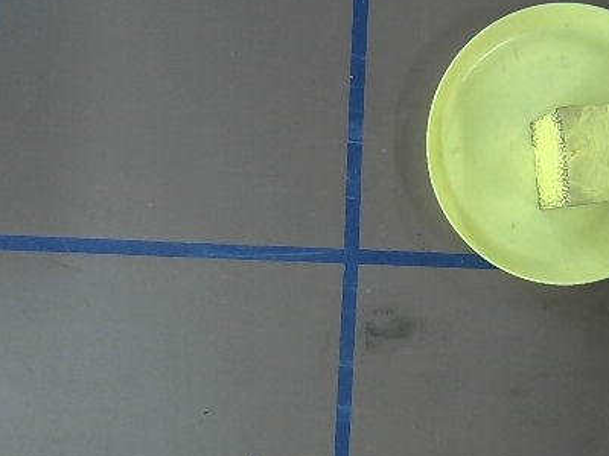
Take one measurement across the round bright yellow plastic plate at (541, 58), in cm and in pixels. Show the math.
Actual span ≈ 18.5 cm
Opposite edges: (564, 3), (564, 283)
Span in pixels = 283 - 3 = 280 px
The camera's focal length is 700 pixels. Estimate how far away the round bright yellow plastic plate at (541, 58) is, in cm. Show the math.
Distance = focal length * actual span / span in pixels = 700 * 18.5 / 280 = 46.2 cm
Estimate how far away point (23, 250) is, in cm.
46.3
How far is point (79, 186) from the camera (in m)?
0.463
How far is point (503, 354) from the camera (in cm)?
48.4
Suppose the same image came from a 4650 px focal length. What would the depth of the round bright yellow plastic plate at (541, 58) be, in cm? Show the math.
Distance = focal length * actual span / span in pixels = 4650 * 18.5 / 280 = 307.2 cm
